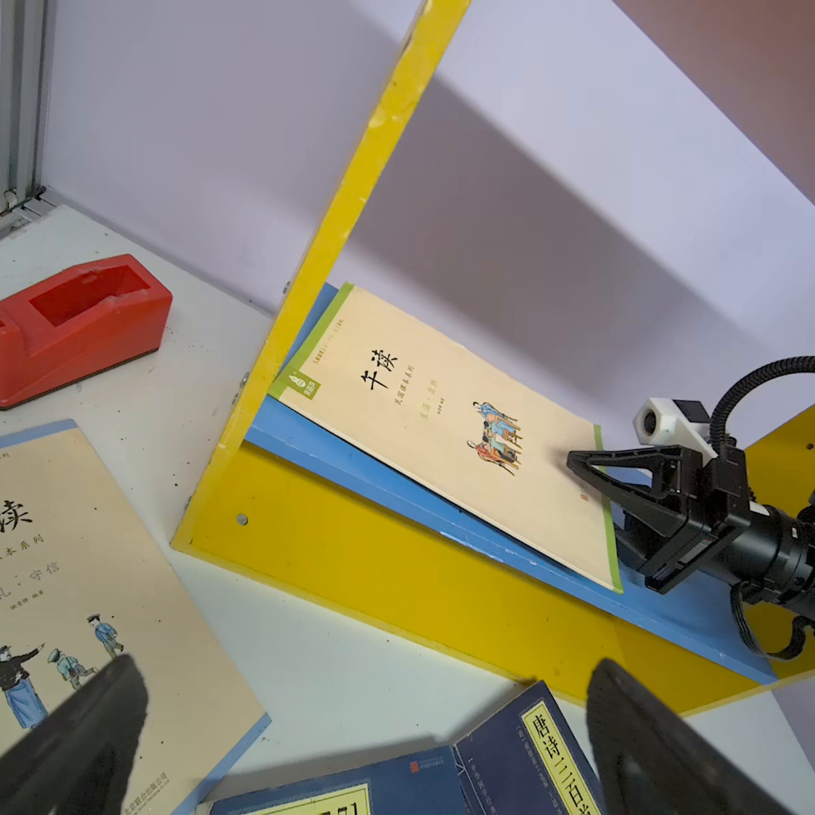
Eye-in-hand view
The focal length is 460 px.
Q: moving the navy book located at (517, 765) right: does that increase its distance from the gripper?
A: Yes
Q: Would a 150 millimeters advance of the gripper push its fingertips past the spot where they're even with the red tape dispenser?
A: No
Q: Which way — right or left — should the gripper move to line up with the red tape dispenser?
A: Left
